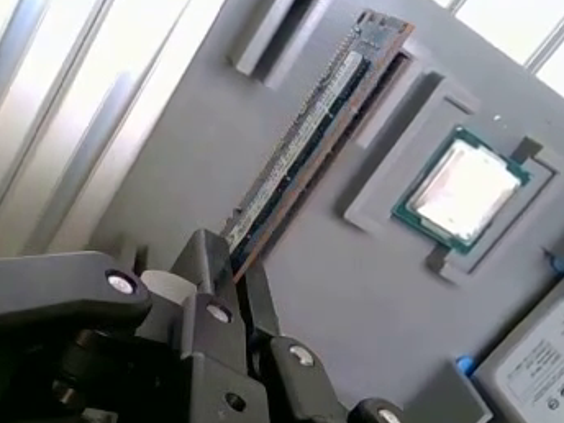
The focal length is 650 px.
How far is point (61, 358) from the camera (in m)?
0.103
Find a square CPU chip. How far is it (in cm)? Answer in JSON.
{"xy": [464, 186], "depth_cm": 23.2}
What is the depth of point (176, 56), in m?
0.221
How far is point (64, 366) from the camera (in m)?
0.104
